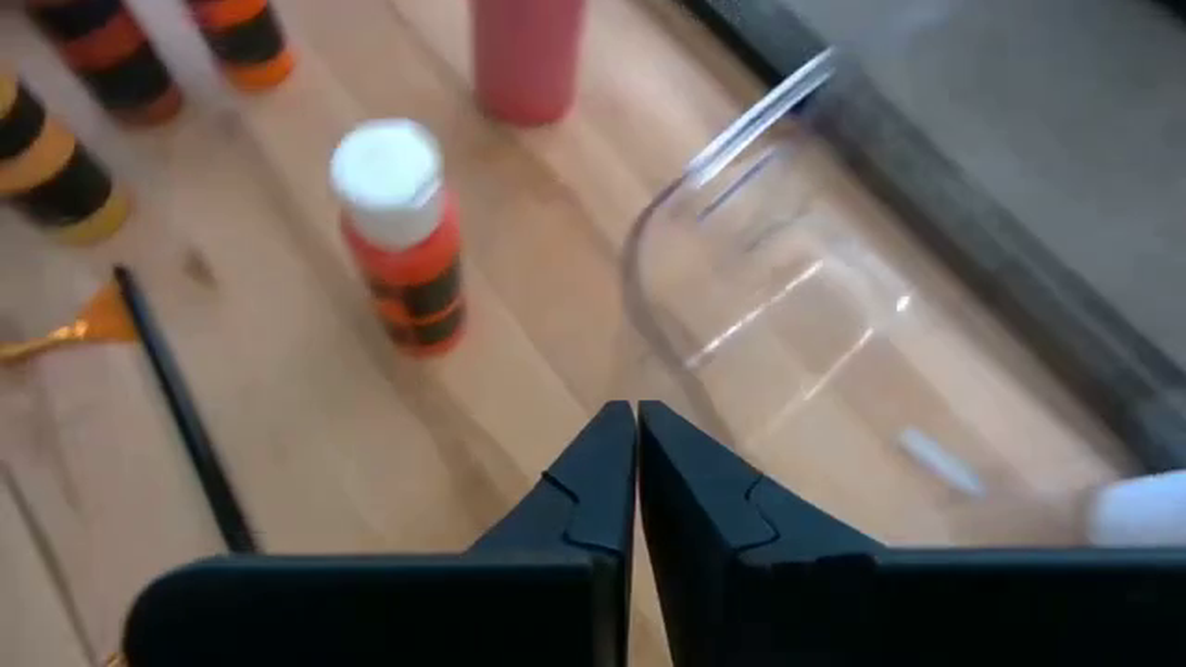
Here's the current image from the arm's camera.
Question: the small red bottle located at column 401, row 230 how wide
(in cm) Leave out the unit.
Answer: 3.0

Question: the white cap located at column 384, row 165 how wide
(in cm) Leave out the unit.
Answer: 2.6

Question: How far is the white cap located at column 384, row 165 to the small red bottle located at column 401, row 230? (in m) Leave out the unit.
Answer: 0.017

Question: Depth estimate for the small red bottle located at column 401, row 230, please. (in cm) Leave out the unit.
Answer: 16.0

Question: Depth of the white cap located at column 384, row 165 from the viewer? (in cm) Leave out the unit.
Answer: 15.3

